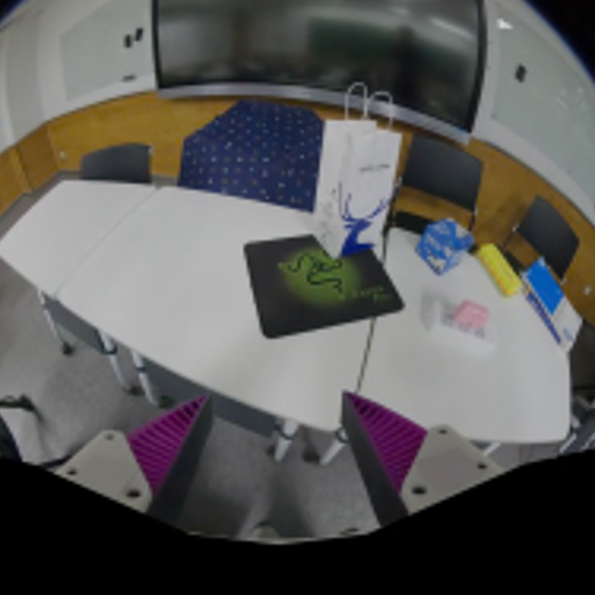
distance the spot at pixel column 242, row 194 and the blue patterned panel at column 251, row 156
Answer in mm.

about 169 millimeters

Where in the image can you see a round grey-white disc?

I can't see the round grey-white disc here.

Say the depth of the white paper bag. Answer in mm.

about 449 millimeters

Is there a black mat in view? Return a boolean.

true

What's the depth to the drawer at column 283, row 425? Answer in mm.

The camera can't see the drawer from here.

